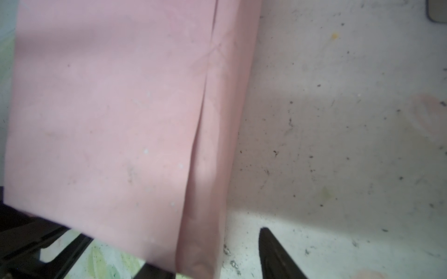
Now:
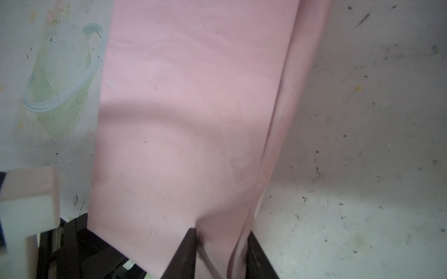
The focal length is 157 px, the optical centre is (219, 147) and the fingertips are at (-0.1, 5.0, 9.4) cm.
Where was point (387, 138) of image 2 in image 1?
[358, 88]
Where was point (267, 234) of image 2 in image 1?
[235, 192]
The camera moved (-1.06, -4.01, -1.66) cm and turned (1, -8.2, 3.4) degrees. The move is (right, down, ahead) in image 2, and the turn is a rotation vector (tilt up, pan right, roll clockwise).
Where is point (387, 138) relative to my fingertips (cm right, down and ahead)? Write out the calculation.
Same point in image 1: (358, 88)
Lens distortion: small
Without the rotation = (358, 88) rotated by (-1, 8.2, -3.4) degrees = (398, 72)
Shift in y = 72 − 138 = -66 px
Pixels from centre = 72 − 147 = -75 px
Depth = (focal length × move down − pixels from centre × move ahead) / shift = (157 × (-4.01) − (-75) × (-1.66)) / (-66) = (-629.57 − 124.5) / (-66) = -754.07 / (-66) = 11.4 cm
Right of the camera = (x − centre x) × depth / focal length = (387 − 219) × 11.4 / 157 = 12.2 cm
Down from the camera = (y − centre y) × depth / focal length = (138 − 147) × 11.4 / 157 = -0.7 cm
Offset = (right, down, depth) − fingertips = (12.2, -0.7, 11.4) − (-0.1, 5.0, 9.4) = (12.3, -5.7, 2.0) cm
Between the fingers? no
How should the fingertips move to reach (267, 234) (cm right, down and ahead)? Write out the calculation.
Same point in image 1: (235, 192)
Lens distortion: small, but non-square pixels can throw off triangulation
Depth by eye ≈ 15.2 cm
Right of the camera ≈ 4.6 cm
Down from the camera ≈ 7.8 cm
Offset = (right, down, depth) − fingertips = (4.6, 7.8, 15.2) − (-0.1, 5.0, 9.4) = (4.7, 2.8, 5.8) cm
Between the fingers? no
